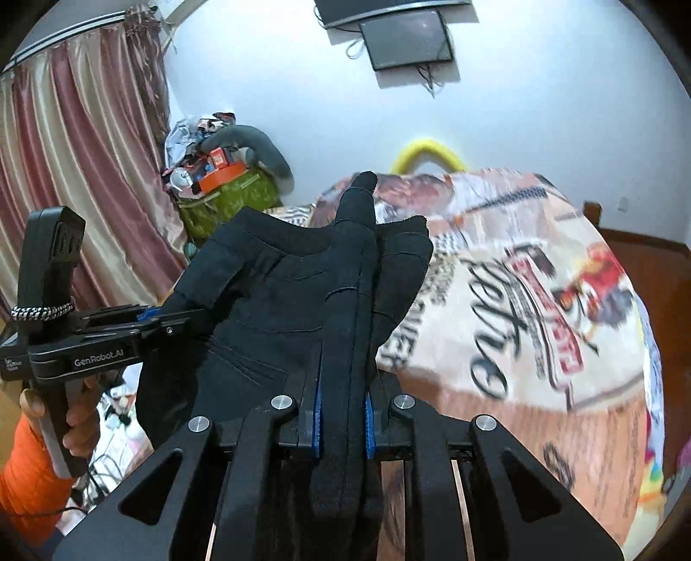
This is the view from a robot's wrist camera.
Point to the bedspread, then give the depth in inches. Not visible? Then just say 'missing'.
<539, 345>, 10.6 inches

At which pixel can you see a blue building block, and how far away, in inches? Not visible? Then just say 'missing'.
missing

